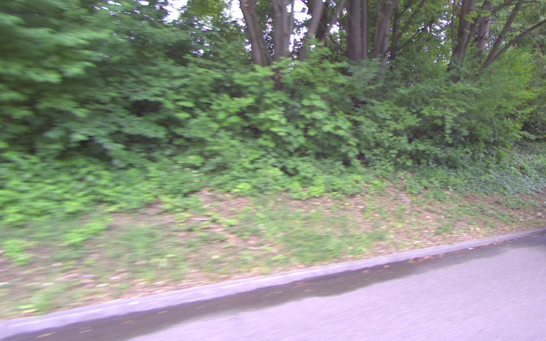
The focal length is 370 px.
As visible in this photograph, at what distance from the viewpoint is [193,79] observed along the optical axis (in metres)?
6.77

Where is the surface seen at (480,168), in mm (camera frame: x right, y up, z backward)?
(5276, 29, -9042)

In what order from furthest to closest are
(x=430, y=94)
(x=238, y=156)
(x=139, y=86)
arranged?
1. (x=430, y=94)
2. (x=238, y=156)
3. (x=139, y=86)

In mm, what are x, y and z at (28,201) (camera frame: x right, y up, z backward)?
(-2754, -334, -4463)

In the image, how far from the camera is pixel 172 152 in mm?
6366

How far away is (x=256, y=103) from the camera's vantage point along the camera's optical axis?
25.7 ft

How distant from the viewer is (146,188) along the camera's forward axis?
529cm

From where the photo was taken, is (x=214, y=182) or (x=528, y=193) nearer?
(x=214, y=182)

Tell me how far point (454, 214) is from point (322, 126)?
9.58 feet

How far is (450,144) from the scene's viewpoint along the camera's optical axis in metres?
8.59

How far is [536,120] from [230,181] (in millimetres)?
11681

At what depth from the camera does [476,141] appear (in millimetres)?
9457

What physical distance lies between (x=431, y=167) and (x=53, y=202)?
7.30 meters

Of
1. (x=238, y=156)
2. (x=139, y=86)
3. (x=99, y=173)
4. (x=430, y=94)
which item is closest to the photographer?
(x=99, y=173)

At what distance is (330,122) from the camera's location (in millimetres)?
6623

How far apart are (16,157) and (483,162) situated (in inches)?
381

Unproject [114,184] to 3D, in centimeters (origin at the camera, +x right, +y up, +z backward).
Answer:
(-214, -18, -526)

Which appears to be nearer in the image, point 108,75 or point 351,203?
point 108,75

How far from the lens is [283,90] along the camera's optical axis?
7417 mm

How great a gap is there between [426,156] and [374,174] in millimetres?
1619

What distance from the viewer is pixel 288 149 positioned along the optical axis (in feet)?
24.6

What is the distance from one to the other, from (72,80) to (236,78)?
8.75 feet
